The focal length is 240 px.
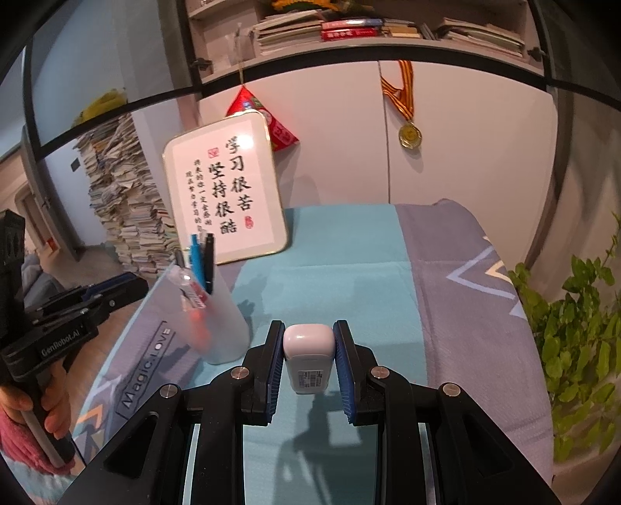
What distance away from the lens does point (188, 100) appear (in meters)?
0.52

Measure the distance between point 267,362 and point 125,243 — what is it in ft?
5.30

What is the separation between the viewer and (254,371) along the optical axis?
80 mm

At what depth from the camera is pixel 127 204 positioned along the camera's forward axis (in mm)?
958

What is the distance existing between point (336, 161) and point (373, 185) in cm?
12.0

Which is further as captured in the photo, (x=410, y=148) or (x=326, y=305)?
(x=410, y=148)

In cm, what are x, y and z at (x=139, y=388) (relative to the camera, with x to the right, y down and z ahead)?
(-21.7, 15.7, 22.0)

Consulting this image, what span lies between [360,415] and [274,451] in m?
0.16

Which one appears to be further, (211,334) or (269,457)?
(211,334)

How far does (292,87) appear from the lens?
47.9 centimetres

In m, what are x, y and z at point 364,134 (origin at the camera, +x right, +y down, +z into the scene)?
(0.141, -0.331, 0.528)

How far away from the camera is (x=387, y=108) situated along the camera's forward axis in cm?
46.7

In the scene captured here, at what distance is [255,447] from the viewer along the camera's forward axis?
0.17 m

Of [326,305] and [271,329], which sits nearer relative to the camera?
[271,329]

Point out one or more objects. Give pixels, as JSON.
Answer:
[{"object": "green plant", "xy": [575, 342]}]

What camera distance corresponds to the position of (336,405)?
19.4cm

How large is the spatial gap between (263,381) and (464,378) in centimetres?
21.4

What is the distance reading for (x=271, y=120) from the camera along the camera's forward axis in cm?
49.7
